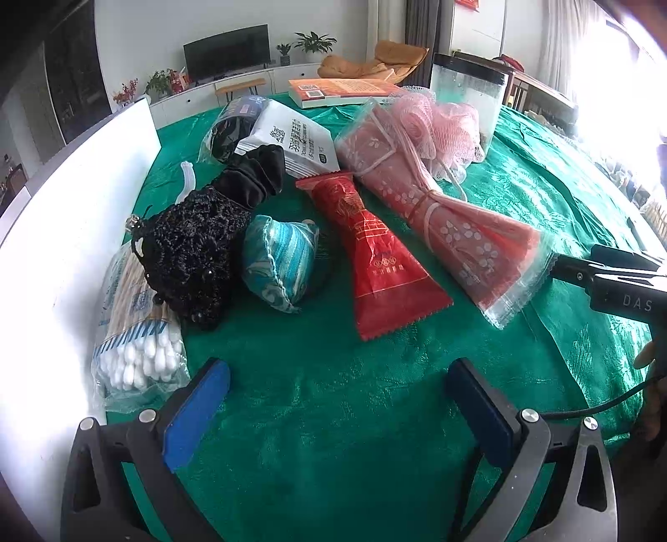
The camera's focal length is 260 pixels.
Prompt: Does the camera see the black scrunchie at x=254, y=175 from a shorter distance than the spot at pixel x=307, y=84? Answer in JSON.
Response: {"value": true}

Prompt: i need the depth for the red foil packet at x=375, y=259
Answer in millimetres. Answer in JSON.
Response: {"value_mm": 111}

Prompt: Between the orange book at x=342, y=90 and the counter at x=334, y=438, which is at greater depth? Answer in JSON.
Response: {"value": "orange book"}

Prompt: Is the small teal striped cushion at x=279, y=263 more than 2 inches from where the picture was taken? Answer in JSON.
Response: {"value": true}

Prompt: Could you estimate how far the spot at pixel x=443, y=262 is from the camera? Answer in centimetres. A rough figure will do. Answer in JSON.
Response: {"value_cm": 14}

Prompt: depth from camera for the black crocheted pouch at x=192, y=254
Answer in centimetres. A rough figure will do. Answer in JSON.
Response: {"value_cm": 9}

